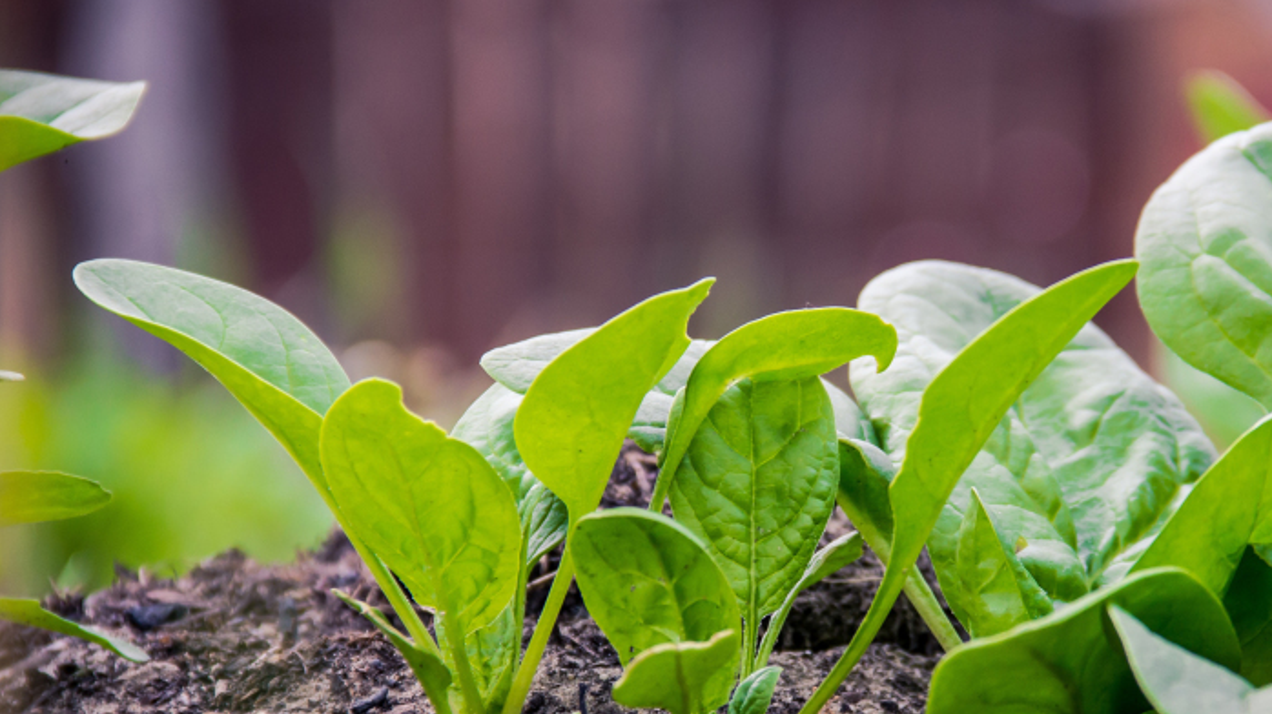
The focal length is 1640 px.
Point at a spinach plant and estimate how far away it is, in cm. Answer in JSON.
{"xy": [427, 472], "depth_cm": 25.4}
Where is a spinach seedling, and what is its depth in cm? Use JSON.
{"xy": [955, 445], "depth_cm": 25.4}
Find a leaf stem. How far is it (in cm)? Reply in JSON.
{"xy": [534, 652], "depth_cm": 28.2}
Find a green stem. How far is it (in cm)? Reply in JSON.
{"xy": [830, 680], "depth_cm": 27.8}
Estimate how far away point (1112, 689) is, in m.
0.26
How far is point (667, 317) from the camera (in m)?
0.25
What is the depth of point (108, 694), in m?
0.31
